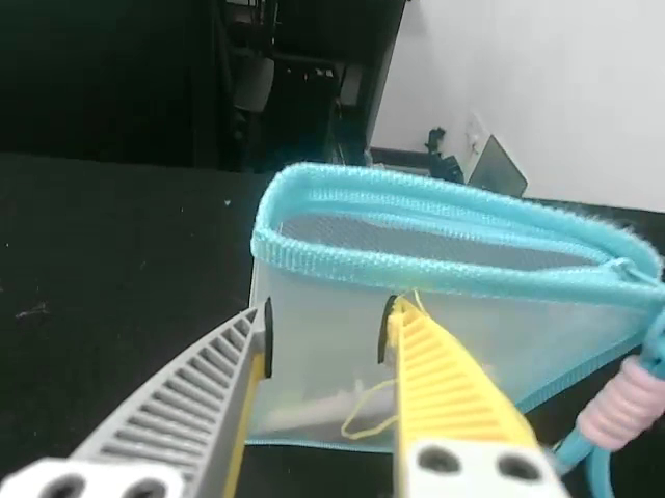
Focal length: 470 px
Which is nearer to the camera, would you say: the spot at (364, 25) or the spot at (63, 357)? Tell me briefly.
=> The spot at (63, 357) is in front.
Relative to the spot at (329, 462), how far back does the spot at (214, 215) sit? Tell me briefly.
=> Depth difference is 18.4 centimetres.
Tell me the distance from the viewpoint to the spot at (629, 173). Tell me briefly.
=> Around 97.1 centimetres.
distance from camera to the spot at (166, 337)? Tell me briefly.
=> Estimated at 35.0 centimetres.
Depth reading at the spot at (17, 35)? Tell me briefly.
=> The camera is 64.7 centimetres from the spot at (17, 35).
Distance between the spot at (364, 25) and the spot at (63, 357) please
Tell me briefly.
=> ~135.2 centimetres
